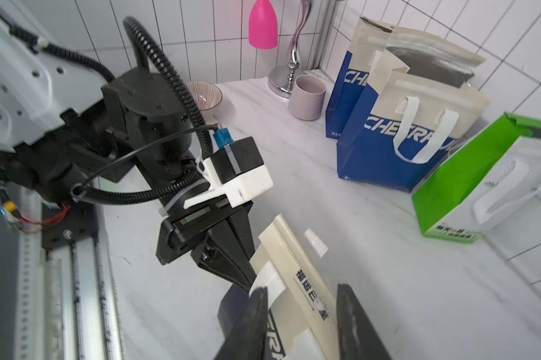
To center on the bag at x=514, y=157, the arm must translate right.
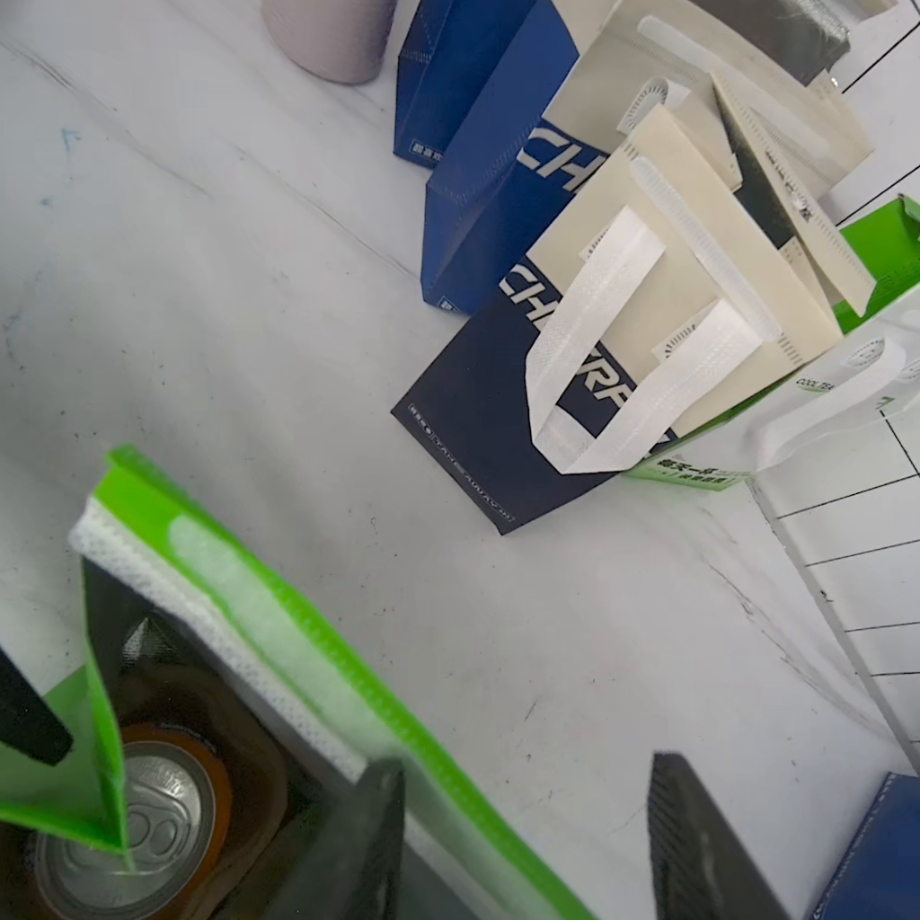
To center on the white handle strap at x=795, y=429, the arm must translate right.
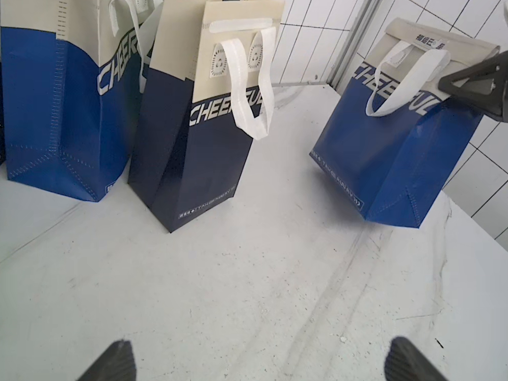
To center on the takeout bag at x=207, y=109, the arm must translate left.
